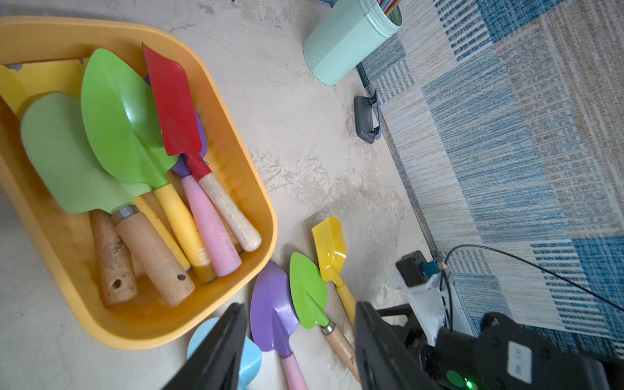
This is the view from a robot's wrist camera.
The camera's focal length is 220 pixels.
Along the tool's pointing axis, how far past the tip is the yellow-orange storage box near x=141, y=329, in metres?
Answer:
0.042 metres or so.
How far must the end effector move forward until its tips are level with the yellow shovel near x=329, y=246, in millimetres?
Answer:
That'd be 201 millimetres.
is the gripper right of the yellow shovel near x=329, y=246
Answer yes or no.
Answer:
no
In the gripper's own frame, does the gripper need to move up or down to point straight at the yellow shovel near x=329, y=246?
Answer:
You'd move down.
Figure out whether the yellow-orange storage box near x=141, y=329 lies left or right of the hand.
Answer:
The yellow-orange storage box near x=141, y=329? left.
